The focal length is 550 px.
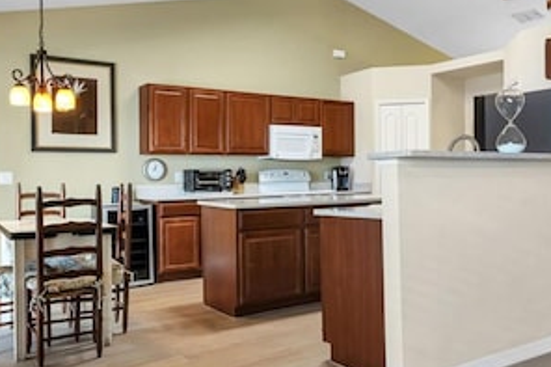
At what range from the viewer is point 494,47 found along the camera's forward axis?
26.1 feet

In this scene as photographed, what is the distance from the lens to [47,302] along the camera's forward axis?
3.36m

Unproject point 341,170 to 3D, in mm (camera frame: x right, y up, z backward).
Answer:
(918, 177, -7511)

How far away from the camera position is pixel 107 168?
5947mm

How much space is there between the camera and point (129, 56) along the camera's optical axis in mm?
6052

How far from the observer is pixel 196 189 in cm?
632

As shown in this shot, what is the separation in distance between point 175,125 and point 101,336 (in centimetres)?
308

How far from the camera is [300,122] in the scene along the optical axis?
7.05 meters

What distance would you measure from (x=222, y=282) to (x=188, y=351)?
0.97 m

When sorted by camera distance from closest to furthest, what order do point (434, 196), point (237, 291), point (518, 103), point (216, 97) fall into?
1. point (434, 196)
2. point (518, 103)
3. point (237, 291)
4. point (216, 97)

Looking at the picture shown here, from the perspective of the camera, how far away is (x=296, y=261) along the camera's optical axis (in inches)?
180

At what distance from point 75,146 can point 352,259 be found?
3.78m

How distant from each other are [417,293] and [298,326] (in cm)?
147

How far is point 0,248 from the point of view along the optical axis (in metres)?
5.73

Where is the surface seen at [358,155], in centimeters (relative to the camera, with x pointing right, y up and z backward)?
(115, 38, -754)

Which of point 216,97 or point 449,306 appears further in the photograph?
point 216,97

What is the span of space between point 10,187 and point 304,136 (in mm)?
3378

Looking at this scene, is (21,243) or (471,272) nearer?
(471,272)

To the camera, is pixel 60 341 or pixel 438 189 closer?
pixel 438 189

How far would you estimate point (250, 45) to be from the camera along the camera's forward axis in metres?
6.82

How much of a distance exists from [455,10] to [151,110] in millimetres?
4107

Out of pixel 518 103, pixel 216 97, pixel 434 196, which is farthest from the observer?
pixel 216 97

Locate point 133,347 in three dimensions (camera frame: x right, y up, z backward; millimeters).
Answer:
(-913, -1061, -3616)
